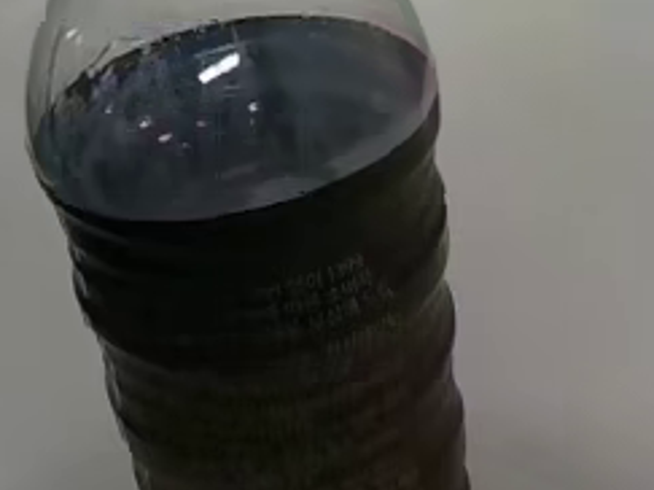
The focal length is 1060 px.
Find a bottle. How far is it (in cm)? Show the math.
Location: (257, 249)
Endpoints: (68, 239), (439, 118)
Apparent size = √((439 − 68)² + (239 − 118)²) = 390 px
Real size ≈ 6.2 cm
Distance = focal length × real size / apparent size = 1060 × 6.2 / 390 = 16.9 cm
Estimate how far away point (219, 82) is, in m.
0.151
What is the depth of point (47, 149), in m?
0.162
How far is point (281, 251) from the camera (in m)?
0.157
